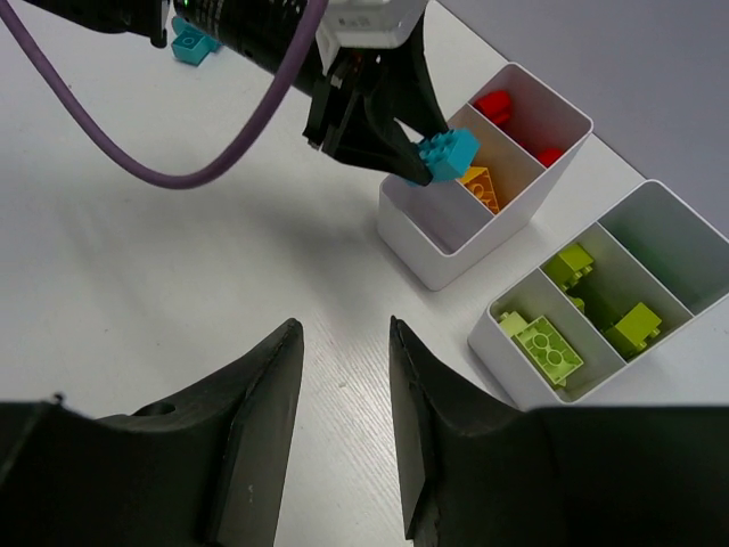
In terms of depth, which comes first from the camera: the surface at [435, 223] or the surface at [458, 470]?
the surface at [458, 470]
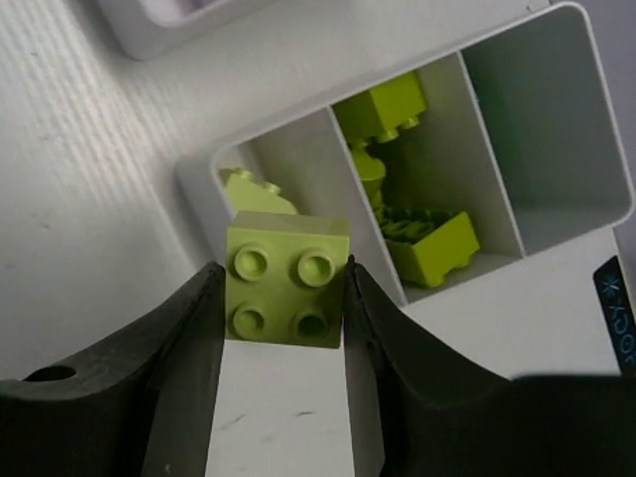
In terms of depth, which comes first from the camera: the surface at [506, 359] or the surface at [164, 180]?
the surface at [164, 180]
